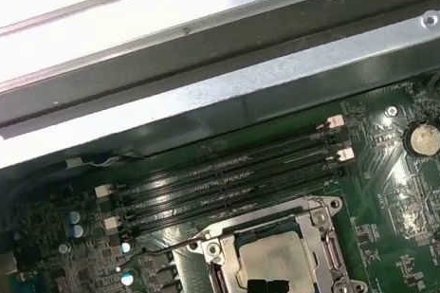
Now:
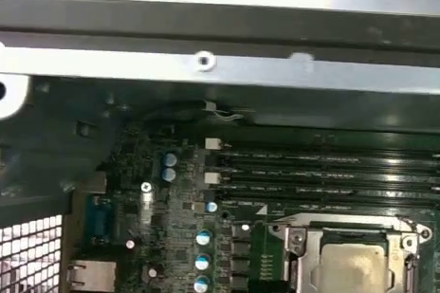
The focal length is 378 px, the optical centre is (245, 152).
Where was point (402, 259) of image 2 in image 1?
[318, 235]
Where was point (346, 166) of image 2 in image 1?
[239, 166]
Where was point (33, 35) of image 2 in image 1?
out of view
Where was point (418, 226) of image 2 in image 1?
[325, 198]
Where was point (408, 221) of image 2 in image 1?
[313, 197]
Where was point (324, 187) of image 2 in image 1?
[225, 192]
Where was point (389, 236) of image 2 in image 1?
[298, 218]
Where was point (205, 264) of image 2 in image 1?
out of view
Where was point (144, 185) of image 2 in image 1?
[61, 247]
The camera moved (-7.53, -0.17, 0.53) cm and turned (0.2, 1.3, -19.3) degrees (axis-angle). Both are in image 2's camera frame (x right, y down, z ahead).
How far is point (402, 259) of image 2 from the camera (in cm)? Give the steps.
In image 1: (318, 235)
Lens distortion: small
With the camera's turn undone = (318, 235) rotated by (-0.2, -1.3, 19.3) degrees = (278, 254)
Disparity in x = 278 - 402 = -124 px
Pixels from centre = 278 - 245 = 33 px
Depth = (focal length · move right - pixels from centre · move ahead) / disparity = (378 · (-7.53) - 33 · 0.53) / (-124) = (-2846.34 - 17.49) / (-124) = -2863.83 / (-124) = 23.1 cm
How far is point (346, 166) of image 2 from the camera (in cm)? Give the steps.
In image 1: (239, 166)
Lens distortion: small
With the camera's turn undone = (239, 166) rotated by (-0.2, -1.3, 19.3) degrees = (226, 163)
Disparity in x = 226 - 346 = -120 px
Pixels from centre = 226 - 245 = -19 px
Depth = (focal length · move right - pixels from centre · move ahead) / disparity = (378 · (-7.53) - (-19) · 0.53) / (-120) = (-2846.34 - (-10.07)) / (-120) = -2836.27 / (-120) = 23.6 cm
